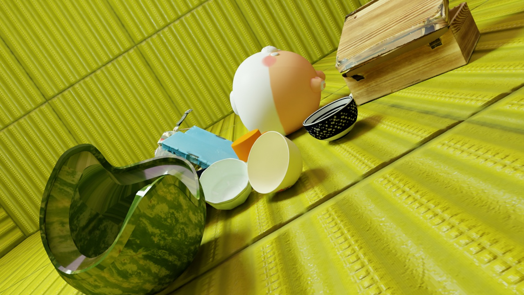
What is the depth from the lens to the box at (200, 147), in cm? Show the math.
Opposite edges: (175, 132), (236, 158)
Real size across the view: about 20.3 cm
Size in pixels = sqrt((236 - 175)^2 + (158 - 132)^2) = 66 px
Focal length: about 380 px
Depth = focal length * real size / size in pixels = 380 * 20.3 / 66 = 116.9 cm
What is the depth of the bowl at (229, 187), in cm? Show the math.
Opposite edges: (200, 184), (250, 184)
Real size across the view: about 10.6 cm
Size in pixels = 250 - 200 = 50 px
Depth = focal length * real size / size in pixels = 380 * 10.6 / 50 = 80.6 cm
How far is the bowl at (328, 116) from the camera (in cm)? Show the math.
Opposite edges: (307, 131), (356, 105)
Real size across the view: about 12.3 cm
Size in pixels = sqrt((356 - 307)^2 + (131 - 105)^2) = 55 px
Depth = focal length * real size / size in pixels = 380 * 12.3 / 55 = 85.0 cm
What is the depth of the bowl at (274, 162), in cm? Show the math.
Opposite edges: (273, 131), (273, 193)
Real size across the view: about 12.0 cm
Size in pixels = 193 - 131 = 62 px
Depth = focal length * real size / size in pixels = 380 * 12.0 / 62 = 73.5 cm
